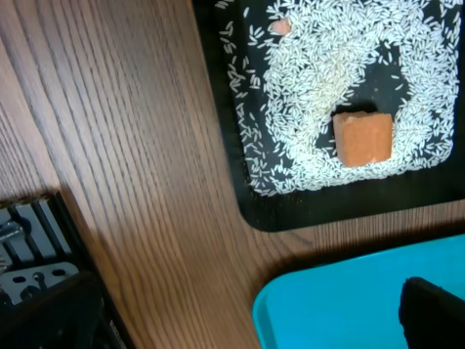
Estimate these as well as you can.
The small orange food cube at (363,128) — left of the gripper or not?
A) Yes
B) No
B
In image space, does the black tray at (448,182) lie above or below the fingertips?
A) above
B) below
A
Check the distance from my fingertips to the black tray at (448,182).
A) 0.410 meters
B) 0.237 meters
B
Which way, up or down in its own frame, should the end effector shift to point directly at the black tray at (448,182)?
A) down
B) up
A
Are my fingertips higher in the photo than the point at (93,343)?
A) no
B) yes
B
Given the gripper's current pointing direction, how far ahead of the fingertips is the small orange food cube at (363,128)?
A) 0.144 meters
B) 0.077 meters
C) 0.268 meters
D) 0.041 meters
A
